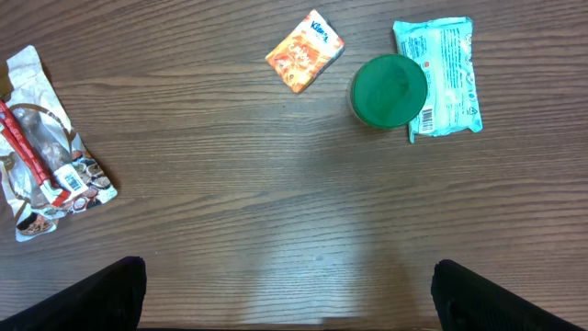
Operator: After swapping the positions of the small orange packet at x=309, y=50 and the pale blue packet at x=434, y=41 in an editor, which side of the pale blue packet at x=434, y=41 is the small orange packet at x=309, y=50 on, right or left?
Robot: Right.
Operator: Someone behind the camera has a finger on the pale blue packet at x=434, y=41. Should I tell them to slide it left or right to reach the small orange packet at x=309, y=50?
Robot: Left.
